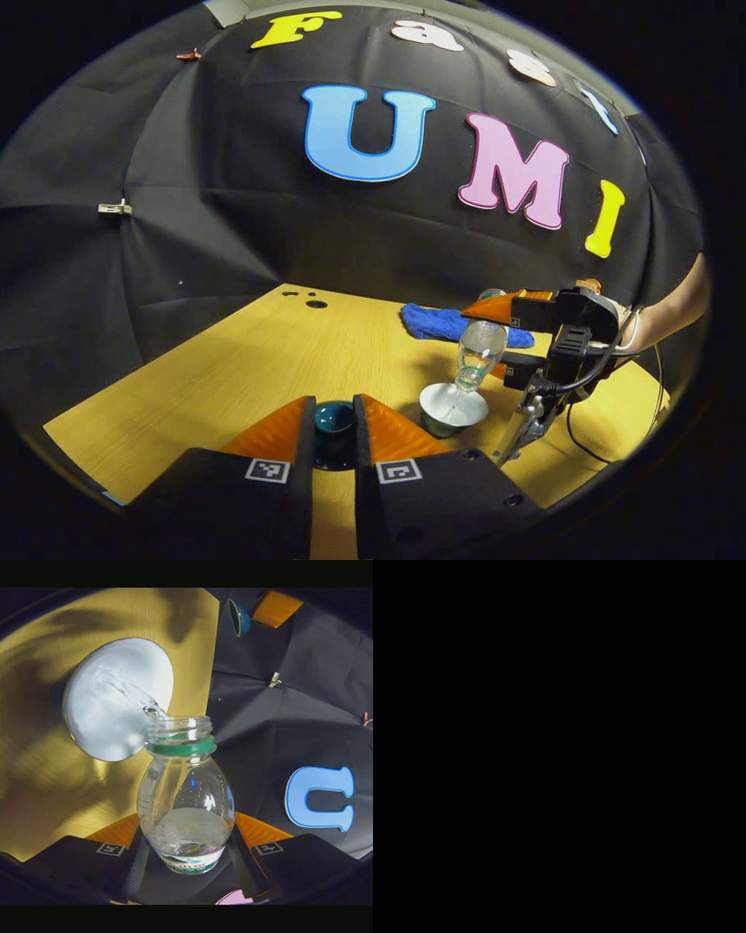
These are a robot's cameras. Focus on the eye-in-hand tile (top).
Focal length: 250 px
proximity winner the teacup at (452, 408) vs the lid at (332, 417): the lid
greater camera distance (the spot at pixel (236, 354), the spot at pixel (462, 444)): the spot at pixel (236, 354)
3D distance between the teacup at (452, 408) and the lid at (332, 417): 168 mm
measured depth of the spot at pixel (426, 370): 366 mm
camera depth of the spot at pixel (211, 386): 218 mm
